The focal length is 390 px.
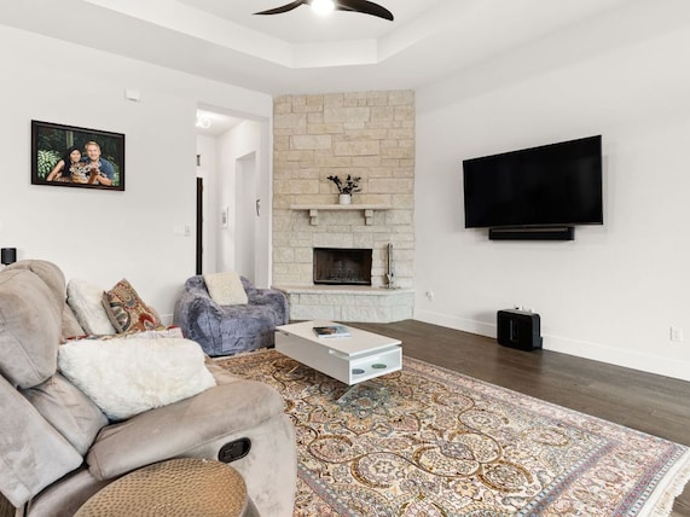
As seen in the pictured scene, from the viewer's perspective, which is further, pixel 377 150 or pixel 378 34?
pixel 377 150

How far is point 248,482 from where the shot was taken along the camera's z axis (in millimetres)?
1264

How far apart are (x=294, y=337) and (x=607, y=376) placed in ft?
8.15

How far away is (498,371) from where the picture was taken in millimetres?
3230

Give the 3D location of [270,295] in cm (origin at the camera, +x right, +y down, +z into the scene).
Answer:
(-81, 40, 424)

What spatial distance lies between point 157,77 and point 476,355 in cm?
451

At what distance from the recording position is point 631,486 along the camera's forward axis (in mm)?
1740

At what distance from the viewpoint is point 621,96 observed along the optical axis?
338 centimetres

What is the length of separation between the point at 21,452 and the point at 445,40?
433 centimetres

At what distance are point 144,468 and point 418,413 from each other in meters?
1.72

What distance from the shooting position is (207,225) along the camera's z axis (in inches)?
299

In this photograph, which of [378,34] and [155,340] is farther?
[378,34]

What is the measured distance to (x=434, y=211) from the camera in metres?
5.02

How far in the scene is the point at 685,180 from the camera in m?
3.06

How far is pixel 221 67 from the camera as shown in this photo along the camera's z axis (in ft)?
14.6

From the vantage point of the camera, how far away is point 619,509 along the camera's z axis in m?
1.59

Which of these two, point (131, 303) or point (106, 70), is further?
point (106, 70)

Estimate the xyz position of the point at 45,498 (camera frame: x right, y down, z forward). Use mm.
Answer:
(-774, 619, 1001)

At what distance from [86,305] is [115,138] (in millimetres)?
2341

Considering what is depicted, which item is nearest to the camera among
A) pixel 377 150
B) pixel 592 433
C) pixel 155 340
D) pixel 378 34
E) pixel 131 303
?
pixel 155 340

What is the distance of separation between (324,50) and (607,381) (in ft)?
14.0

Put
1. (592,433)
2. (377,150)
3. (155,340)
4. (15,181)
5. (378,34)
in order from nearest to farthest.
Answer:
(155,340), (592,433), (15,181), (378,34), (377,150)

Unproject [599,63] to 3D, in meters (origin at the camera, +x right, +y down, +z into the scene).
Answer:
(2.24, -1.72, 3.50)
